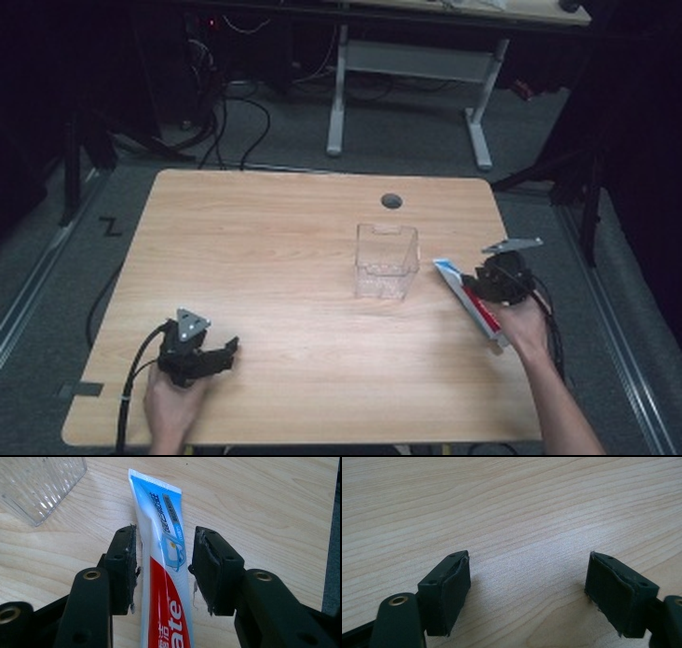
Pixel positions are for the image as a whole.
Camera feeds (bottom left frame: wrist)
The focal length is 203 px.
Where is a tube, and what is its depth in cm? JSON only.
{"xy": [163, 564], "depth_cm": 13.1}
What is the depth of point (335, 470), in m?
0.226
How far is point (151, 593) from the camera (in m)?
0.129
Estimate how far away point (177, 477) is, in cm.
20.7
